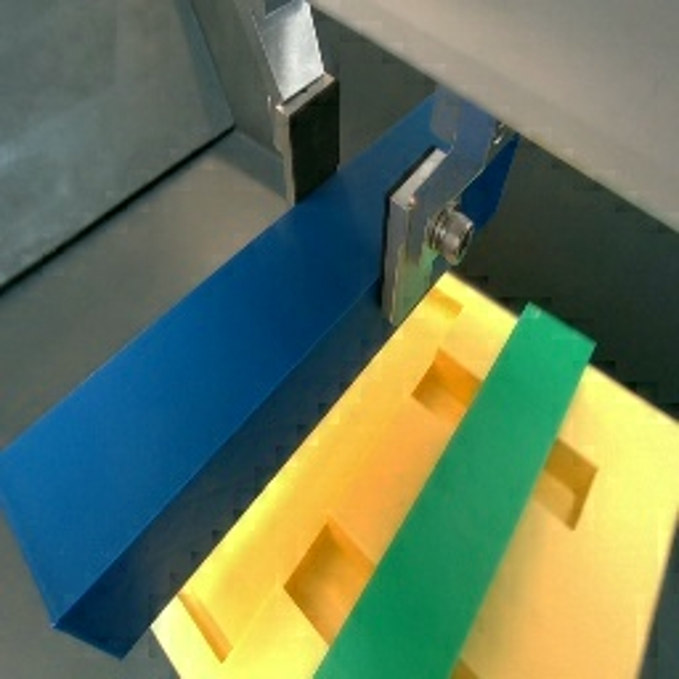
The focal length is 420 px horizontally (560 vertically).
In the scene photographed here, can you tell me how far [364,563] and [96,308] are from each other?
0.925 ft

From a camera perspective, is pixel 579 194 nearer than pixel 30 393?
Yes

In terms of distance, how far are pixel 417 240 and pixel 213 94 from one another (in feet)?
1.423

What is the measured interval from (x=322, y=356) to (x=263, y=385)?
0.020m

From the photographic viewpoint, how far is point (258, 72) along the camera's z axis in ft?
1.395

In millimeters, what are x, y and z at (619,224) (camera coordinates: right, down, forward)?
(188, -57, 268)

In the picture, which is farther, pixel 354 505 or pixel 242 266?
pixel 354 505

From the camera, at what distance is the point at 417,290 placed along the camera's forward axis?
128 mm

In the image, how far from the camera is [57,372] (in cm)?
31.7

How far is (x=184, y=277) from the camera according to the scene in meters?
0.366

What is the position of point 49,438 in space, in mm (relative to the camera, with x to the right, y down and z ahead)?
(-68, 18, 98)

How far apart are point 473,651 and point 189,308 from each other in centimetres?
15.5

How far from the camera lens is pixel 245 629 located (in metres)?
0.179

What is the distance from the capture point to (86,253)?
38.6 centimetres

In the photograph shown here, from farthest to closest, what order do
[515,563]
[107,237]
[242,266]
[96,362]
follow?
[107,237] → [96,362] → [515,563] → [242,266]

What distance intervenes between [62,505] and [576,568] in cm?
20.3

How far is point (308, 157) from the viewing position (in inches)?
5.36

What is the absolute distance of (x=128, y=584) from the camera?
9.3cm

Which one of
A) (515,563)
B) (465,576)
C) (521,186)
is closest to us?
(465,576)

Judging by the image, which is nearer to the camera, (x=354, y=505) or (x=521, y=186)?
(x=354, y=505)

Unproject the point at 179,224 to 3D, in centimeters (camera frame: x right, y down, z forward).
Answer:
(-14.9, -8.4, 40.3)

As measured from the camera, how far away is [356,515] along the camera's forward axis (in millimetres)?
203

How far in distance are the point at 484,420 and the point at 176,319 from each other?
0.144 m
